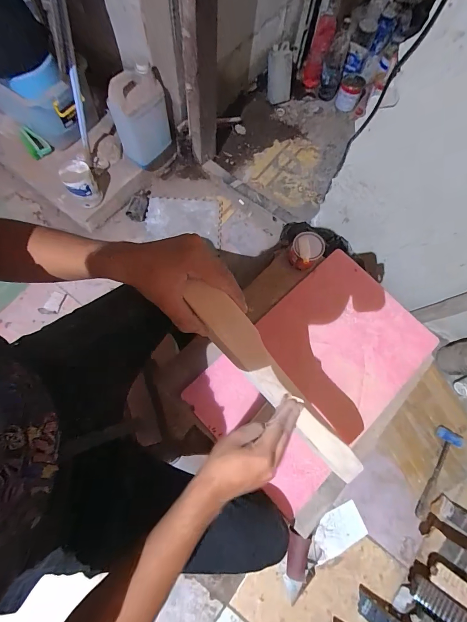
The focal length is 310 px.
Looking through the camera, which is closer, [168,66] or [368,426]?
[368,426]

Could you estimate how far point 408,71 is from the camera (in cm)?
61.4

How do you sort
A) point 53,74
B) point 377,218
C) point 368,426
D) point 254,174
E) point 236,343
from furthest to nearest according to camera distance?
point 254,174
point 53,74
point 377,218
point 368,426
point 236,343

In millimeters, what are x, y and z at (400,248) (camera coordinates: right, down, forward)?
(523, -196, 985)

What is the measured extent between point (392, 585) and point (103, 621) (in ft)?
3.234

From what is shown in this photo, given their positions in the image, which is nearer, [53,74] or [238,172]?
[53,74]

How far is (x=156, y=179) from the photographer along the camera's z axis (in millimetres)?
1278

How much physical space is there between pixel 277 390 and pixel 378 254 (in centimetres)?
83.5

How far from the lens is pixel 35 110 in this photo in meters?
1.120

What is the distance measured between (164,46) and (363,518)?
161.3 cm

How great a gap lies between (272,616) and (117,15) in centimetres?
183.7

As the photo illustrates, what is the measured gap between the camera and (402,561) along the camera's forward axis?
3.081 feet

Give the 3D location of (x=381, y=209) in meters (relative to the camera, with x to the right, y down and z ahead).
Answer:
(0.431, -0.297, 0.914)

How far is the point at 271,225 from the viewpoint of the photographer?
127.5 centimetres

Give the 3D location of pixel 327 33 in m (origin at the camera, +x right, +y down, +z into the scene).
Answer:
(0.405, -1.204, 1.359)

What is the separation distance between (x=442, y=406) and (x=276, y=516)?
32.97 inches

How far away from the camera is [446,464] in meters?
1.006

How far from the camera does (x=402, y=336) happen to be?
749 mm

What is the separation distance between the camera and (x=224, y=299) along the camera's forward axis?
1.098 feet

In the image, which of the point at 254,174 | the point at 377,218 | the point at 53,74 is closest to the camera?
the point at 377,218

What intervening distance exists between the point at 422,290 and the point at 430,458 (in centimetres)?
54.3

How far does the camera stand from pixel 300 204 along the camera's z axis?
4.365 ft

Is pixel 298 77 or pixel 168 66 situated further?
pixel 298 77
